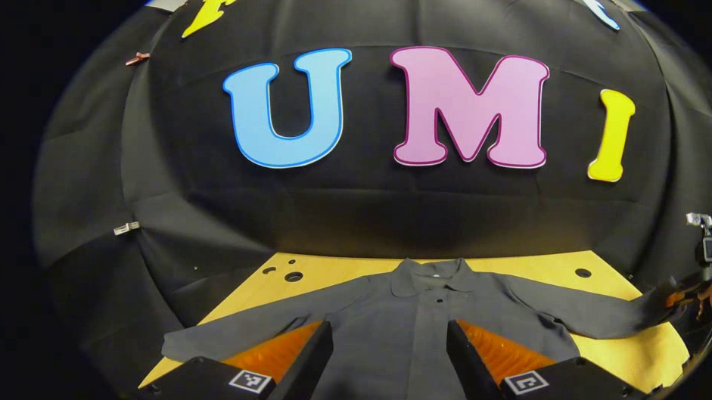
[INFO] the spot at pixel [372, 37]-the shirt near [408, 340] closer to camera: The shirt near [408, 340].
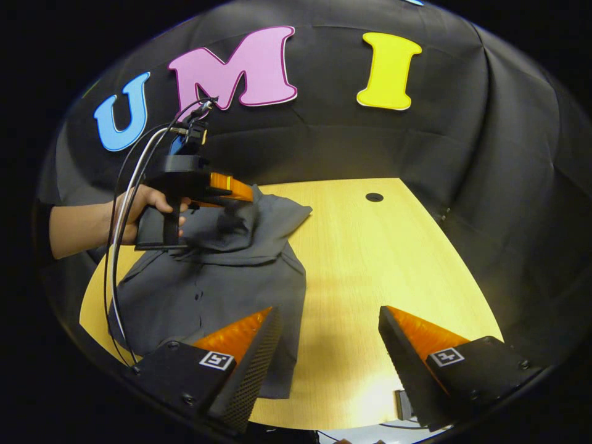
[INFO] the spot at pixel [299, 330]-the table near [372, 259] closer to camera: The spot at pixel [299, 330].
